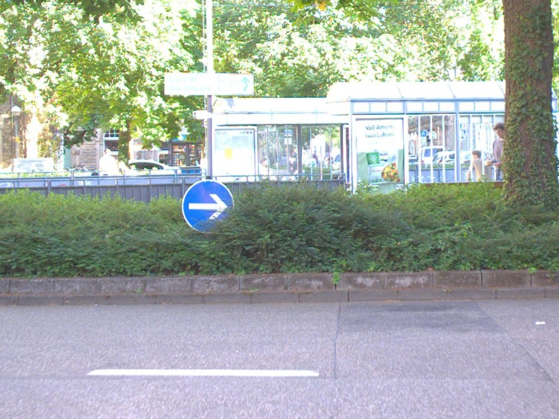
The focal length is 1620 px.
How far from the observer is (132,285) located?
1738cm

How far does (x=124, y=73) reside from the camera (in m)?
55.5

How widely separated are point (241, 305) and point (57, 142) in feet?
207

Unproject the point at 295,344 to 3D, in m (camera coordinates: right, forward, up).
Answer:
(0.12, 12.57, -1.04)

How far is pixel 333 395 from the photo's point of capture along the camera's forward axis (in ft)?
32.2

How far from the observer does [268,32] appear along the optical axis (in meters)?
55.6

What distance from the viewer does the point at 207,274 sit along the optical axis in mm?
17601

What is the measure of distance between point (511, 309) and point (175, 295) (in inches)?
149

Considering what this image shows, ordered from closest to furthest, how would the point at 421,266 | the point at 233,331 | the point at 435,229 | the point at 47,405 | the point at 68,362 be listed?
the point at 47,405 → the point at 68,362 → the point at 233,331 → the point at 421,266 → the point at 435,229

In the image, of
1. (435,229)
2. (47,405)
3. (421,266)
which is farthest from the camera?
(435,229)

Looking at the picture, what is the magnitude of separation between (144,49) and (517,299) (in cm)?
3718

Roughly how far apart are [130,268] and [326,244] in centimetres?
215

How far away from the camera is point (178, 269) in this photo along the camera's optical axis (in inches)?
702

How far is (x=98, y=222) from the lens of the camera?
19.1 metres

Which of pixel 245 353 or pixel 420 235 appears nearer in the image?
pixel 245 353

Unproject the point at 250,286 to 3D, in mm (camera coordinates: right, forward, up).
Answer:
(-312, 17173, -806)

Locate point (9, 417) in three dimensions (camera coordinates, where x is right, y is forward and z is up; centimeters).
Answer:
(-153, 925, -117)

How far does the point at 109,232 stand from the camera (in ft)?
61.3

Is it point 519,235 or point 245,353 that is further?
point 519,235

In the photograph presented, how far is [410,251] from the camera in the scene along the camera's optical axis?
17.3 meters

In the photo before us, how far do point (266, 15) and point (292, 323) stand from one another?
41083 mm

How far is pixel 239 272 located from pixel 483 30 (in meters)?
38.3

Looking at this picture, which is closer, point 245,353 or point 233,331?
point 245,353
